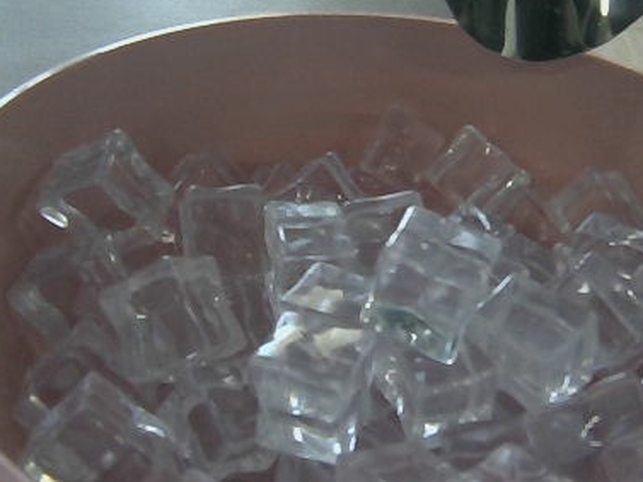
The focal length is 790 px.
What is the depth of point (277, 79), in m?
0.243
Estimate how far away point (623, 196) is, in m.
0.232
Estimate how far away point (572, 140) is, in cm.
24.2
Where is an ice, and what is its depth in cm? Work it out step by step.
Location: (99, 186)
Endpoints: (46, 179), (170, 184)
Apparent size = sqrt((170 - 46)^2 + (184 - 179)^2) = 124 px
Real size: about 3.1 cm
Distance = focal length * real size / apparent size = 790 * 3.1 / 124 = 19.8 cm
